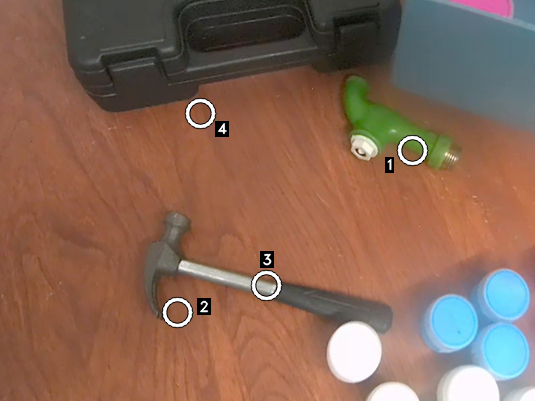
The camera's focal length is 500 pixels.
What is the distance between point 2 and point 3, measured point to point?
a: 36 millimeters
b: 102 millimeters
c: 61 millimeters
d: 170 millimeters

c

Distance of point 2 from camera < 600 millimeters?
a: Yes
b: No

a

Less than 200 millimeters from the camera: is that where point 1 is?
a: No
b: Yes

a

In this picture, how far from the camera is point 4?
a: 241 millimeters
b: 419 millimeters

b

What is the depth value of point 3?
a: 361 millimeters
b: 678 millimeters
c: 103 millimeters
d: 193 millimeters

a

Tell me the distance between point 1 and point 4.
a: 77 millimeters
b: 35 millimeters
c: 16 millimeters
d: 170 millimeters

d

